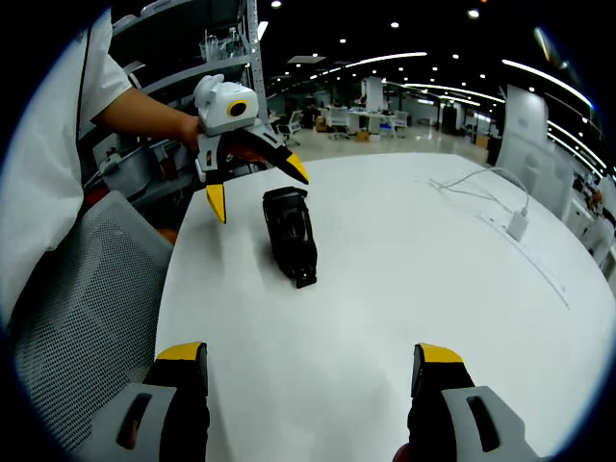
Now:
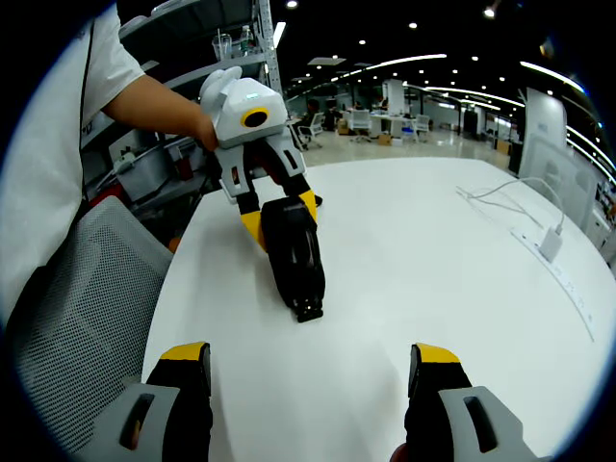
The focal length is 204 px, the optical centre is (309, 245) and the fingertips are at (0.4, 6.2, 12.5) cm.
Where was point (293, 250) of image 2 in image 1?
[293, 227]
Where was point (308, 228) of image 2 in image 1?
[303, 210]
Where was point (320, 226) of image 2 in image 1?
[310, 211]
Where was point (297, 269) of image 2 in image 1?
[297, 246]
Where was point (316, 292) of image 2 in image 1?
[309, 262]
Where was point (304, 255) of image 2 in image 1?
[301, 232]
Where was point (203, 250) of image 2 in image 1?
[202, 240]
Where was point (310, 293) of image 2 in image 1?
[305, 263]
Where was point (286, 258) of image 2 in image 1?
[287, 233]
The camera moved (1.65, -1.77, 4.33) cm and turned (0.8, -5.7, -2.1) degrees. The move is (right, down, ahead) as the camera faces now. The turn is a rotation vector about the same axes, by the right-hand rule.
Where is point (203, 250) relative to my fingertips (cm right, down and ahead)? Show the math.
Match in image 1: (202, 240)
Lens distortion: small
With the camera's turn undone = (202, 240) rotated by (-0.8, 5.7, 2.1) degrees = (227, 240)
Disparity in x = 227 − 203 = 24 px
Pixels from centre = 227 − 309 = -82 px
Depth = (focal length × move right − pixels from centre × move ahead) ÷ disparity = (204 × 1.65 − (-82) × 4.33) ÷ 24 = (336.6 − (-355.06)) ÷ 24 = 691.66 ÷ 24 = 28.8 cm
Right of the camera ≈ -16.5 cm
Down from the camera ≈ 0.9 cm
Offset = (right, down, depth) − fingertips = (-16.5, 0.9, 28.8) − (0.4, 6.2, 12.5) = (-16.9, -5.3, 16.3) cm
Between the fingers? no
